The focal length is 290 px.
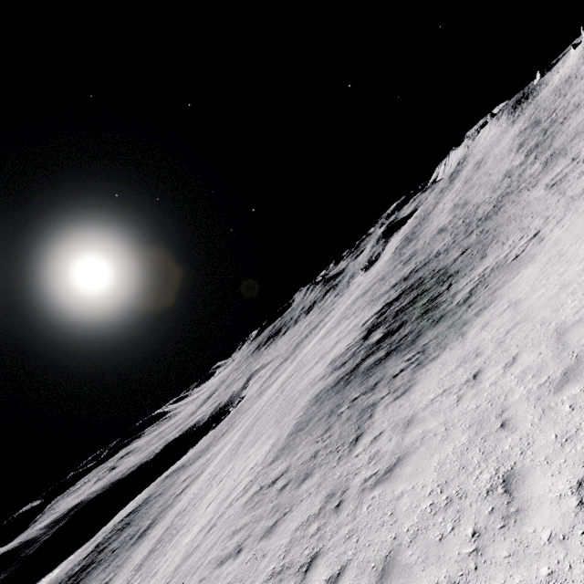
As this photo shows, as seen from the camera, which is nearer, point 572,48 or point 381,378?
point 381,378

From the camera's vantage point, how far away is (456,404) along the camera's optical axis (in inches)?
281

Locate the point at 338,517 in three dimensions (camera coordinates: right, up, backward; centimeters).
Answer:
(102, -500, -646)

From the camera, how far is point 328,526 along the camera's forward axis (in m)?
6.42

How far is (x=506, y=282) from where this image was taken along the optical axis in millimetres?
13562

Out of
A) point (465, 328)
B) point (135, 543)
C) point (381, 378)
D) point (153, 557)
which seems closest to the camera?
point (465, 328)

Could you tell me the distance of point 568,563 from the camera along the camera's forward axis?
9.02ft

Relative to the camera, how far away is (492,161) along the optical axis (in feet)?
209

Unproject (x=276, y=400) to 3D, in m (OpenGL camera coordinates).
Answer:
(-1.51, -10.85, -29.31)

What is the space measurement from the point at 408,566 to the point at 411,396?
6008mm

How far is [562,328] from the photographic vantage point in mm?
6387

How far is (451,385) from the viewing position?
827 cm

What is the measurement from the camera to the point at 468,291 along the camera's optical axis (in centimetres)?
1673

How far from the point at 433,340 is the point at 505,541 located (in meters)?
10.7

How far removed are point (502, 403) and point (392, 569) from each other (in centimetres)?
361

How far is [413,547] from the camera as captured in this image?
4254 millimetres

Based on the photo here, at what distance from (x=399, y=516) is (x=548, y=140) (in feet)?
174

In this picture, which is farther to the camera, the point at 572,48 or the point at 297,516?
the point at 572,48

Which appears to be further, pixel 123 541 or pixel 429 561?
pixel 123 541

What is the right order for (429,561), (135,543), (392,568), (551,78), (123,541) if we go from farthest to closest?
(551,78)
(123,541)
(135,543)
(392,568)
(429,561)

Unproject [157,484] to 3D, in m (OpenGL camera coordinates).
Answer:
(-28.09, -40.09, -60.94)

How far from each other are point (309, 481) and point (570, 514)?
7.50 meters

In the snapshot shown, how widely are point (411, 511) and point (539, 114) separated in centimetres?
8040
